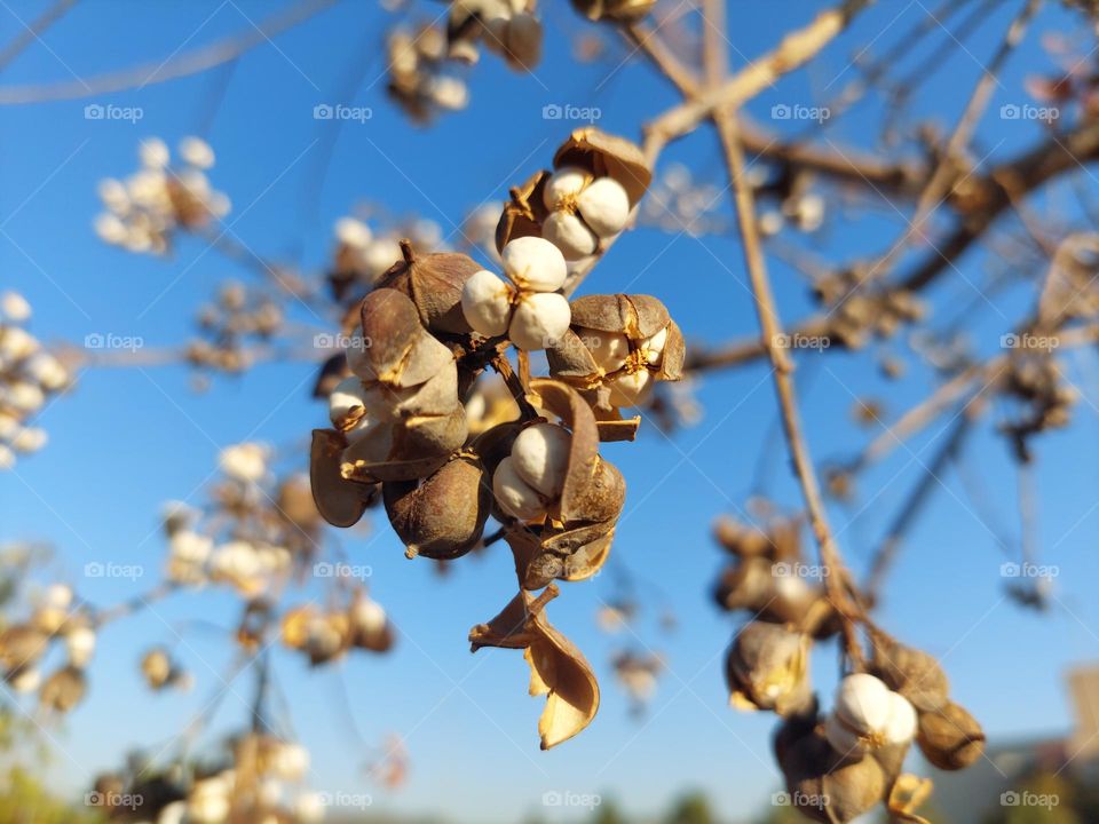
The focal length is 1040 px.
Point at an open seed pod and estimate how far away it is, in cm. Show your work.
Location: (545, 665)
Edges: (508, 603), (583, 728)
Apparent span = sqrt((583 - 508)^2 + (728 - 603)^2) = 146 px
Real span ≈ 1.6 cm
Distance from the camera = focal length * real span / apparent span = 1040 * 1.6 / 146 = 11.4 cm
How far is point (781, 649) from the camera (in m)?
0.15
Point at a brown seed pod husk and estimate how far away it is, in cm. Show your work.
Location: (441, 509)
Edges: (397, 533), (488, 483)
Apparent span = sqrt((488 - 397)^2 + (533 - 483)^2) = 104 px
Real span ≈ 1.1 cm
Distance from the camera = focal length * real span / apparent span = 1040 * 1.1 / 104 = 11.0 cm
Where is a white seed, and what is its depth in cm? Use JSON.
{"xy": [543, 457], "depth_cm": 10.7}
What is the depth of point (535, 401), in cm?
10.9
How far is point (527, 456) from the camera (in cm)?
10.7
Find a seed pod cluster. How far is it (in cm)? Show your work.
Location: (579, 196)
Edges: (500, 250), (641, 153)
Apparent span = sqrt((641 - 500)^2 + (250 - 153)^2) = 171 px
Real span ≈ 2.1 cm
Distance from the camera = focal length * real span / apparent span = 1040 * 2.1 / 171 = 12.8 cm
